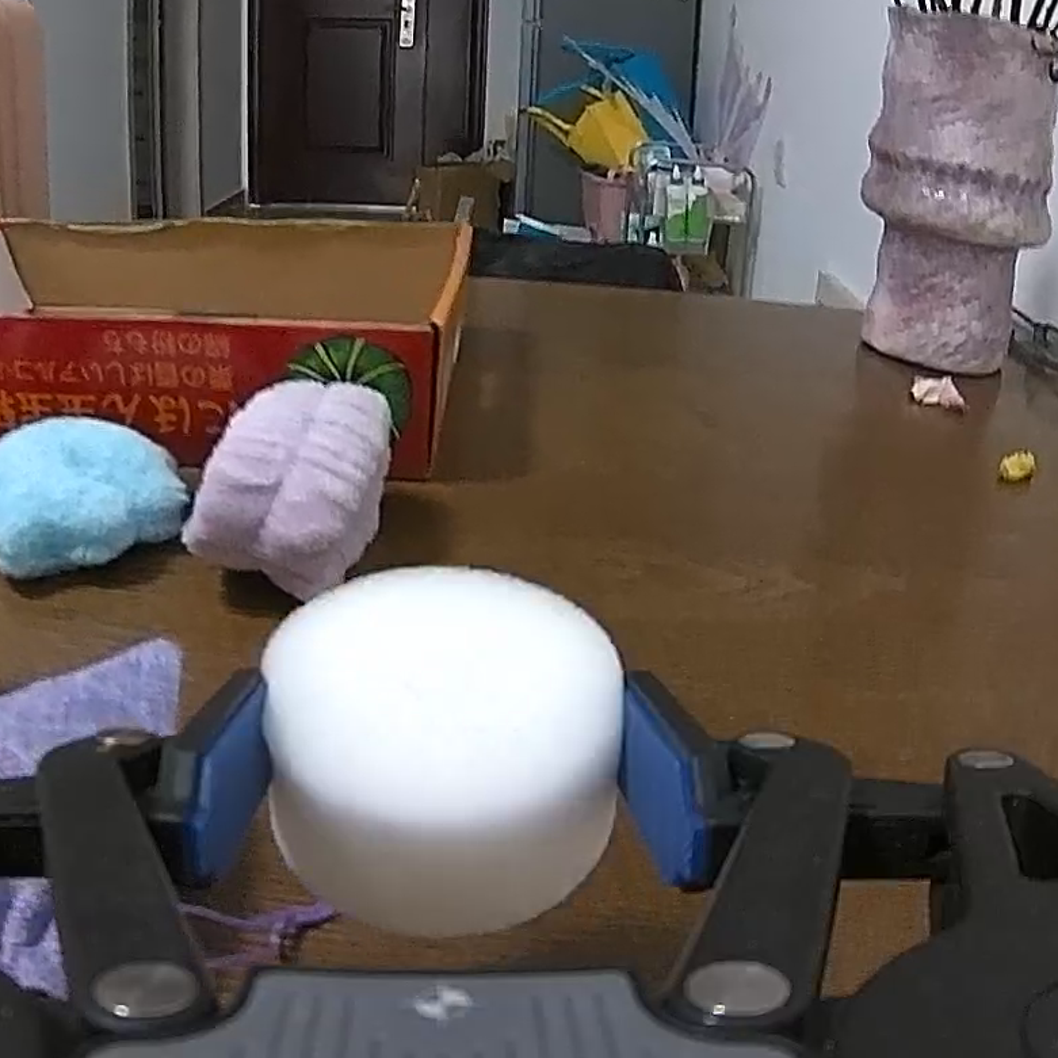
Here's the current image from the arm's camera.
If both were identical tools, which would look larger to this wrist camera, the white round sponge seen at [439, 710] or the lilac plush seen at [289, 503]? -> The white round sponge.
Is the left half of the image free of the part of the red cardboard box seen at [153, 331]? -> No.
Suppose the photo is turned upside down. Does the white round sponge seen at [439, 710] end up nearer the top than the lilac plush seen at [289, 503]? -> Yes.
